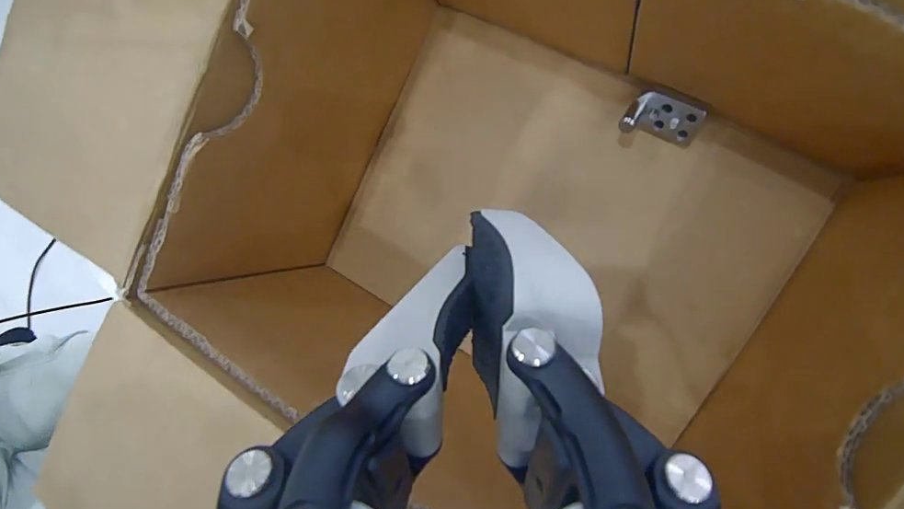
Taking the small metal bracket as the fixed target, in which direction, right or left, must the box at 325,55 travel within the frame?
right

Does the small metal bracket measure under 2 inches across? (yes/no)
yes

